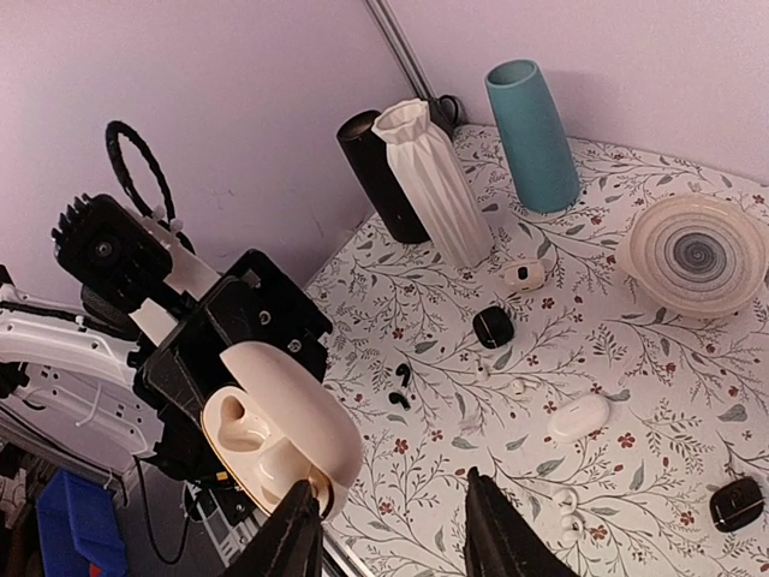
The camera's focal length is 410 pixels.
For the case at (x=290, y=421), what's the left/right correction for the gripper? Left by 2.4 cm.
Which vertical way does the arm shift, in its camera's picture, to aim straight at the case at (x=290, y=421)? Up.
